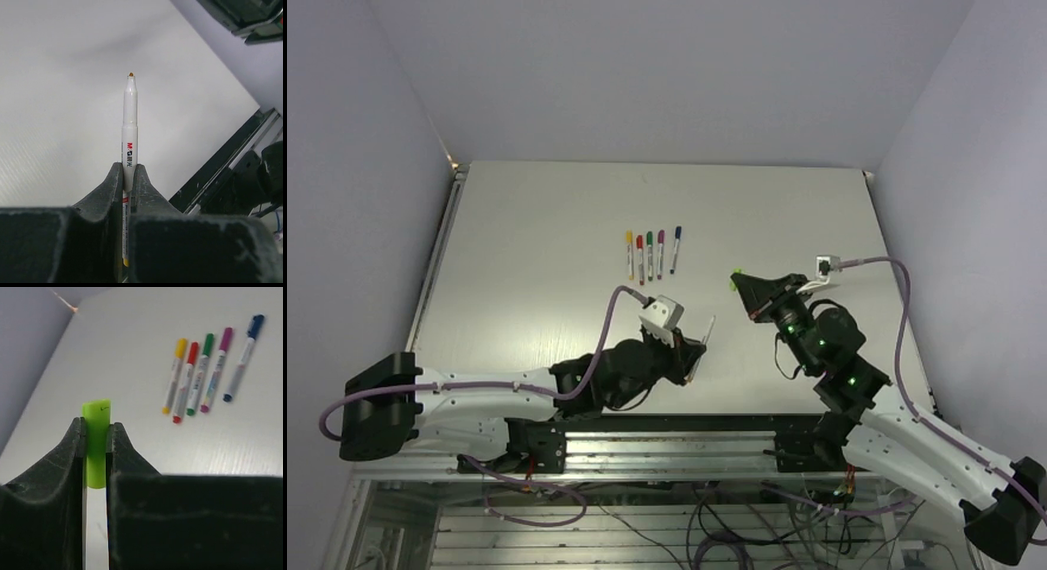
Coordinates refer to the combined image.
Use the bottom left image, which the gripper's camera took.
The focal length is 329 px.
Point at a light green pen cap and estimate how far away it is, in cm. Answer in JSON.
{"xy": [96, 415], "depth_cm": 14.0}
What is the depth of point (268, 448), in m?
0.361
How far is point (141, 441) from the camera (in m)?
0.497
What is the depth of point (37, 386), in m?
0.859
